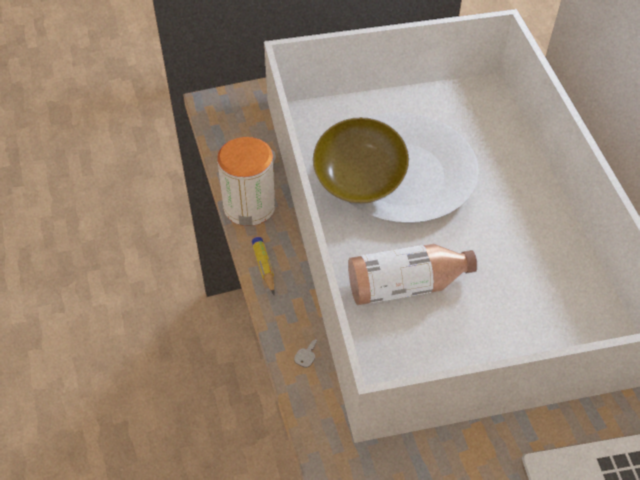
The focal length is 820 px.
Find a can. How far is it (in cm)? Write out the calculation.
Position in the image: (247, 180)
Endpoints: (243, 137), (248, 225)
Apparent size = sqrt((248 - 243)^2 + (225 - 137)^2) = 88 px
Real size: about 12.4 cm
Distance from the camera = focal length * real size / apparent size = 820 * 12.4 / 88 = 115.5 cm
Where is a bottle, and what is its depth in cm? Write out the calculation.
Position in the image: (406, 272)
Endpoints: (350, 281), (476, 261)
Apparent size = sqrt((476 - 350)^2 + (281 - 261)^2) = 128 px
Real size: about 16.6 cm
Distance from the camera = focal length * real size / apparent size = 820 * 16.6 / 128 = 106.3 cm
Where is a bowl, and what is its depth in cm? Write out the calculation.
Position in the image: (360, 160)
Endpoints: (313, 160), (408, 160)
Apparent size = 408 - 313 = 95 px
Real size: about 13.5 cm
Distance from the camera = focal length * real size / apparent size = 820 * 13.5 / 95 = 116.5 cm
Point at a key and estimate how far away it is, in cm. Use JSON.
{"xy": [305, 356], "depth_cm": 102.5}
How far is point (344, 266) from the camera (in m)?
1.113
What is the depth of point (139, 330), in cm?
198.0
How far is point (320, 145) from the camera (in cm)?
117.0
